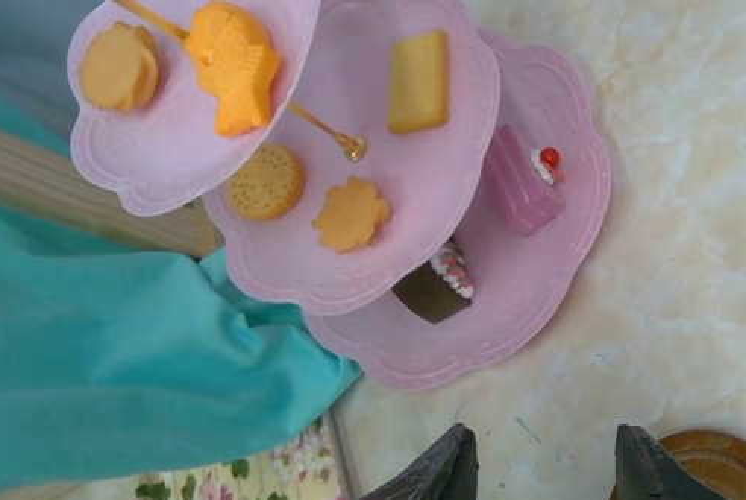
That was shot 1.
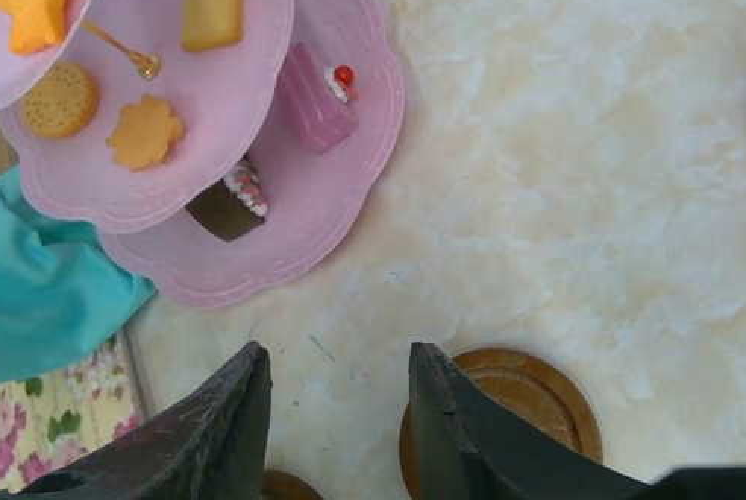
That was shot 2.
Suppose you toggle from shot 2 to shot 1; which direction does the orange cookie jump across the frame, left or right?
right
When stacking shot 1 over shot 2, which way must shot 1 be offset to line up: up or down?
up
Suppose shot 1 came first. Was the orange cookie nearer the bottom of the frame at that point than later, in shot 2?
yes
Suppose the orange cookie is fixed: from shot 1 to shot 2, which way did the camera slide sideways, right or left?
right
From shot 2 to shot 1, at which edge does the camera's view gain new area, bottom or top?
top
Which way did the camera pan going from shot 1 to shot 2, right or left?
right
